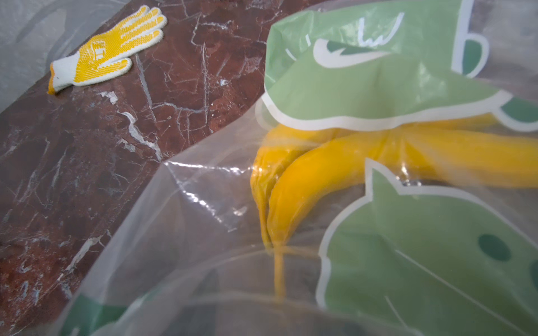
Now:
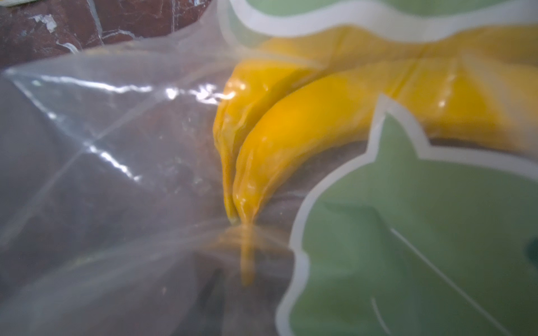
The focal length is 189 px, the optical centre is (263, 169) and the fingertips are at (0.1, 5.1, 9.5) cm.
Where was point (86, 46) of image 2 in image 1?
[139, 114]
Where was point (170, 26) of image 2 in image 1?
[203, 100]
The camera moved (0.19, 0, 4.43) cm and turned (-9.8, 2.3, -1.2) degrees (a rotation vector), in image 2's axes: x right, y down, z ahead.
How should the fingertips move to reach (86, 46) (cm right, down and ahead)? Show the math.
In image 1: (139, 114)
Lens distortion: small
Corrected for the turn = (139, 114) rotated by (9.8, -2.3, 1.2) degrees = (120, 71)
Disparity in x = 120 - 86 = 34 px
Pixels from centre = 120 - 263 = -143 px
Depth = (focal length * move right - pixels from centre * move ahead) / disparity = (189 * 0.19 - (-143) * 4.43) / 34 = (35.91 - (-633.49)) / 34 = 669.4 / 34 = 19.7 cm
Right of the camera ≈ -18.4 cm
Down from the camera ≈ -12.0 cm
Offset = (right, down, depth) - fingertips = (-18.4, -12.0, 19.7) - (0.1, 5.1, 9.5) = (-18.5, -17.1, 10.2) cm
Would the fingertips close on that exact spot? no
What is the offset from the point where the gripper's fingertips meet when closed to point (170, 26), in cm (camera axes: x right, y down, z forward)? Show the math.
In image 1: (203, 100)
Lens distortion: small, but non-square pixels can throw off triangulation
Estimated depth ≈ 17.0 cm
Right of the camera ≈ -8.3 cm
Down from the camera ≈ -12.0 cm
Offset = (right, down, depth) - fingertips = (-8.3, -12.0, 17.0) - (0.1, 5.1, 9.5) = (-8.4, -17.1, 7.5) cm
Would the fingertips close on that exact spot? no
